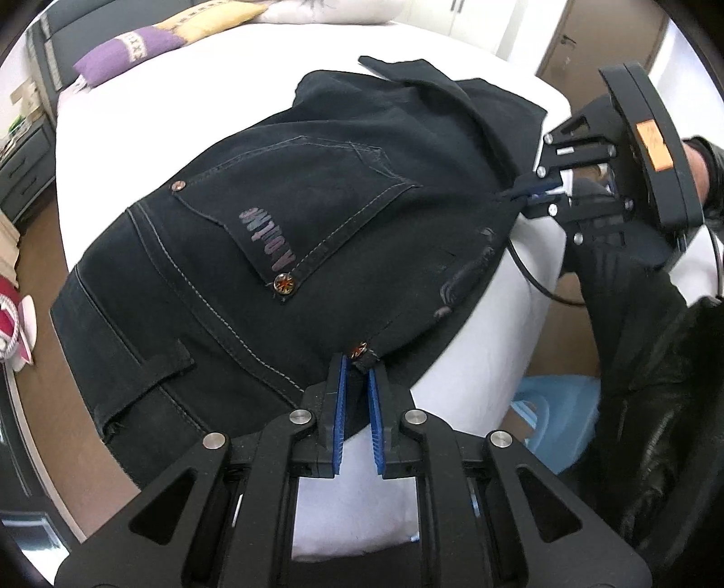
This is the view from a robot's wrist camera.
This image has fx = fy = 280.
depth of point (x=551, y=160)
(in cm)
=> 16.7
What's the 3D distance point (x=268, y=259) to point (x=240, y=462) in cm?
=> 11.9
depth from camera for point (x=240, y=462)
(in cm)
=> 6.1
Quick one: point (x=520, y=499) or point (x=340, y=250), which is farther out from the camera?
=> point (x=340, y=250)
